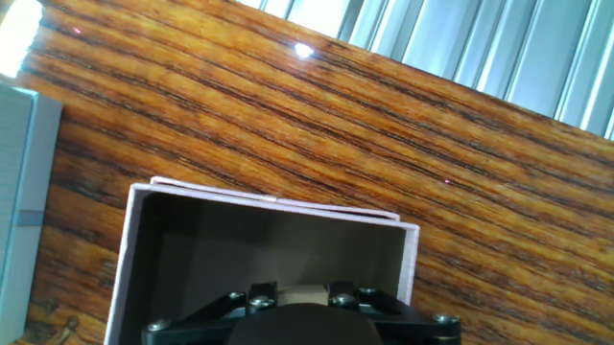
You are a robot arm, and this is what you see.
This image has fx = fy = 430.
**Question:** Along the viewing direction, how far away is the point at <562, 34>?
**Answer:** 0.312 meters

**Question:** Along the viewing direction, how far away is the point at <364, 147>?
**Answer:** 0.298 meters

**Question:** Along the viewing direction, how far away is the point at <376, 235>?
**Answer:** 0.287 meters

